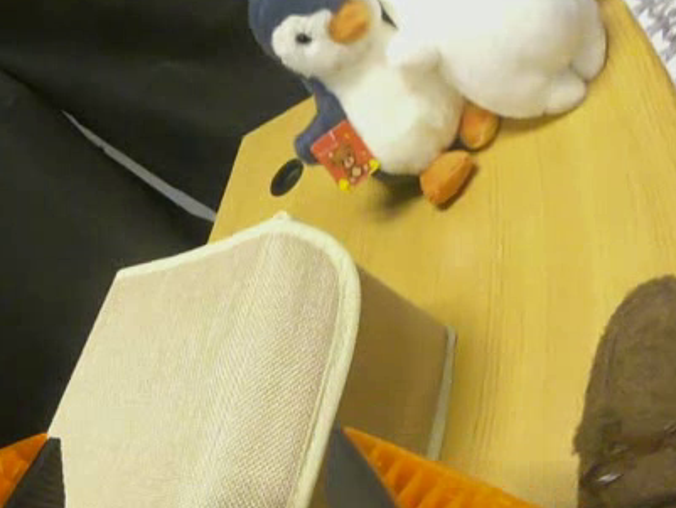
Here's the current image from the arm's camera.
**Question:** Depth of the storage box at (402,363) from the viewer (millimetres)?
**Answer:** about 311 mm

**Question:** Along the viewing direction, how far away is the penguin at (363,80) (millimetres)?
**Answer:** about 399 mm

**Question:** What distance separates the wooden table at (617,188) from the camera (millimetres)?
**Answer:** about 340 mm

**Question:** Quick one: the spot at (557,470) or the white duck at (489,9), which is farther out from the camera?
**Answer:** the white duck at (489,9)

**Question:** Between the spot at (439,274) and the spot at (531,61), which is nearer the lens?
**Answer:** the spot at (531,61)

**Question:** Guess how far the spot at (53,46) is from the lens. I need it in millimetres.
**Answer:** about 765 mm

